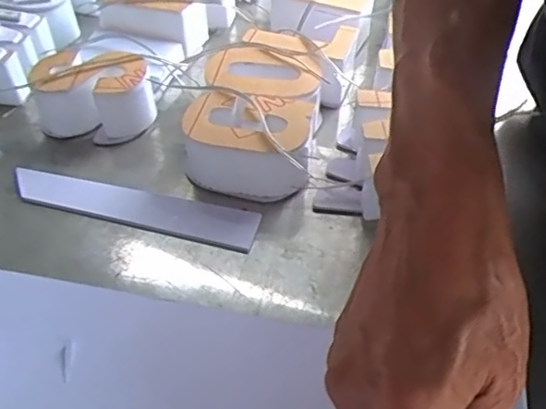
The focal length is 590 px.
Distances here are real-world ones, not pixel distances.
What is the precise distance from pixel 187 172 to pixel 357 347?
0.761 ft

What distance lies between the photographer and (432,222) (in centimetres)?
22.7

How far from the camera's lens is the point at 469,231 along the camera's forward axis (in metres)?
0.22

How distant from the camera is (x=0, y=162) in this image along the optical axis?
437 millimetres

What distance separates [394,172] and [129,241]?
0.648 ft

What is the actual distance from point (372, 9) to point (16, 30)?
0.30 m

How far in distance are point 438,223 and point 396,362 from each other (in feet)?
0.18

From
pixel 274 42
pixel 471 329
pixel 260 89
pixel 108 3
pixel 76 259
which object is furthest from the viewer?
pixel 108 3

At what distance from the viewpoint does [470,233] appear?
0.731ft

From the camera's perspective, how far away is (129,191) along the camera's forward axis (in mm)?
412

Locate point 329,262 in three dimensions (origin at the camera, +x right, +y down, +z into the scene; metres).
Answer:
(0.036, 0.037, 0.374)

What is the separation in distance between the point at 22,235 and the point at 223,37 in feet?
0.91

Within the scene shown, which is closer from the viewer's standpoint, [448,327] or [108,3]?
[448,327]

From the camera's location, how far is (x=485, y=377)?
0.21 metres

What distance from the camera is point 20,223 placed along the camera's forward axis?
0.39 m

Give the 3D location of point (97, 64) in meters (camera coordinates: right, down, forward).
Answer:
(-0.130, -0.104, 0.438)

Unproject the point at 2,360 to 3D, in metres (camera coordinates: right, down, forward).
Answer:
(-0.164, 0.094, 0.358)

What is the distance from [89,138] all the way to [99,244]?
0.361ft

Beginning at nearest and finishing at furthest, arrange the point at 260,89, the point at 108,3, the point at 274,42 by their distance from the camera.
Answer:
1. the point at 260,89
2. the point at 274,42
3. the point at 108,3

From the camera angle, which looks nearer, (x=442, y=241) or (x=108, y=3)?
(x=442, y=241)

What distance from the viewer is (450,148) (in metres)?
0.23

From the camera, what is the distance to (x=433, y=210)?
22.9 centimetres

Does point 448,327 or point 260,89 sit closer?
point 448,327
